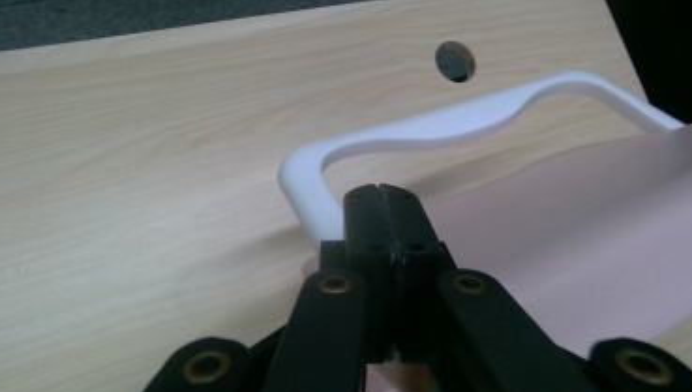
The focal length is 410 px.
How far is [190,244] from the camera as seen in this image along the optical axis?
338 millimetres

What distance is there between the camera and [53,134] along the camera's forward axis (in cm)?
32.4

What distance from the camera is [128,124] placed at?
341mm

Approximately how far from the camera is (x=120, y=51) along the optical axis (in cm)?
34.9

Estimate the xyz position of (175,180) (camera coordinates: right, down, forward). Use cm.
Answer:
(-14.6, -1.3, 34.4)

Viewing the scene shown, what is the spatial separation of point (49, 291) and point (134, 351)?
0.078 metres

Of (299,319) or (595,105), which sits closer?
(299,319)

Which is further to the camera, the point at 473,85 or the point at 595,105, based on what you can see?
the point at 595,105

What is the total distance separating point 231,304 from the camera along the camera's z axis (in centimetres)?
33.9

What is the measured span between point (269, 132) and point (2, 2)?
1048mm

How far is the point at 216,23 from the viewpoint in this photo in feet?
1.238

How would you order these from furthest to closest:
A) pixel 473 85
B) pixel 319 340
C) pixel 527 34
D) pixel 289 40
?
pixel 527 34, pixel 473 85, pixel 289 40, pixel 319 340

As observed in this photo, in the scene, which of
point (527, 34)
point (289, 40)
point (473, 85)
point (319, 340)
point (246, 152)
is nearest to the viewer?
point (319, 340)

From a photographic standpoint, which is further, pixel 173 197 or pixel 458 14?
pixel 458 14

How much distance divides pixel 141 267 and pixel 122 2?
1.006 m

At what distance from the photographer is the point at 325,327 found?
0.064 meters

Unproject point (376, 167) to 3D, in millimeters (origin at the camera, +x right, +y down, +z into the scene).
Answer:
(29, -27, 398)

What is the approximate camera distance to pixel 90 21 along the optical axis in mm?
1016

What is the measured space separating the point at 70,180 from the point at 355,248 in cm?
32.7

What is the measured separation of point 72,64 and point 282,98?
179 millimetres

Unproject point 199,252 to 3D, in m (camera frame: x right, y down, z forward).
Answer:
(-0.123, 0.047, 0.339)

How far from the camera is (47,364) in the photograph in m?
0.295
